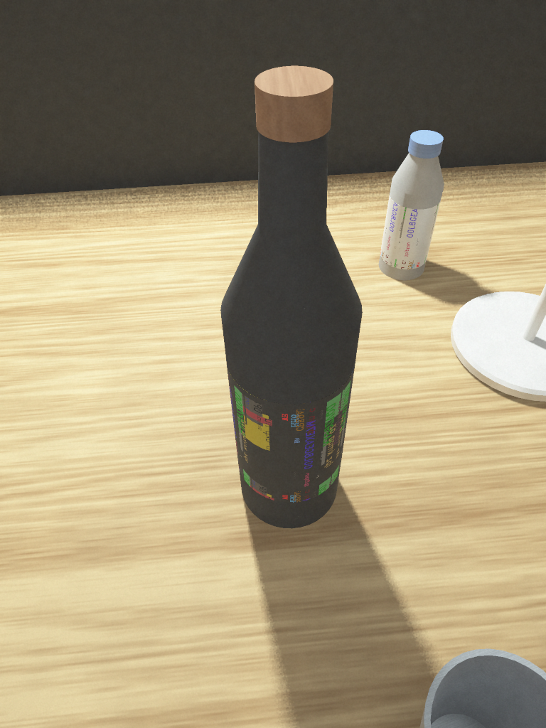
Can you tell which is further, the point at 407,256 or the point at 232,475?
the point at 407,256

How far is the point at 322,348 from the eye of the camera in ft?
0.874

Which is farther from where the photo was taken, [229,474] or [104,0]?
[104,0]

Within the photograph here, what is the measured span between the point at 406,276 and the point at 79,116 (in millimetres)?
439

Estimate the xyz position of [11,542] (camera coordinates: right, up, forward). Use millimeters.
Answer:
(-193, -131, 400)

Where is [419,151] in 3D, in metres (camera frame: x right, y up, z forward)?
(0.135, 0.196, 0.500)

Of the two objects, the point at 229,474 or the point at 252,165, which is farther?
the point at 252,165

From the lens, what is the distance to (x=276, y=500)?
0.374 m

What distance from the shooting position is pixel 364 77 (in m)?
0.659

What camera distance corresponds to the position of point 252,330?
26.6 cm

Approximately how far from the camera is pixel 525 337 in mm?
511

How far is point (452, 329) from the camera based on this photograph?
0.527m

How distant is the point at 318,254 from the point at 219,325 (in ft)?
1.025

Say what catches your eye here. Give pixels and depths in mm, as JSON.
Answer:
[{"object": "bottle", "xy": [291, 313], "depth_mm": 256}]

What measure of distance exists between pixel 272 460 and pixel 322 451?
0.103 ft

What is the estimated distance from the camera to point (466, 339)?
1.684 ft

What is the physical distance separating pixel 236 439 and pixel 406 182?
31.3 centimetres

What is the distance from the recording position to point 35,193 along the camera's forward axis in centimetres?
72.8
